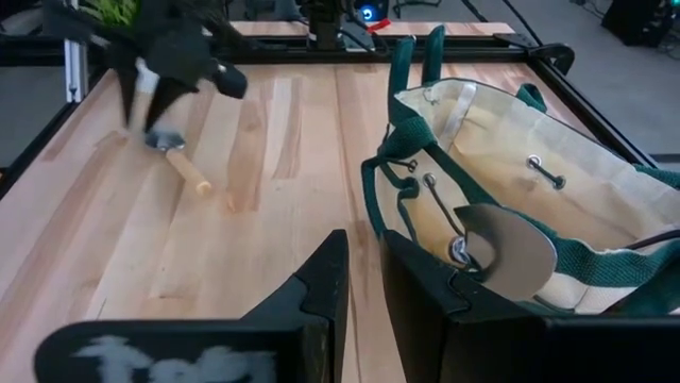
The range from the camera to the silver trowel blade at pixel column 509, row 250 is 17.1 centimetres.
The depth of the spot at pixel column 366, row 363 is 26.1 centimetres.
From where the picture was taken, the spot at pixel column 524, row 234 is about 16.2 centimetres away.
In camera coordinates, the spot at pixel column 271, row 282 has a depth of 30.6 centimetres.
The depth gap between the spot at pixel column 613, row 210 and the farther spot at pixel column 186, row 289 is 7.8 centimetres.
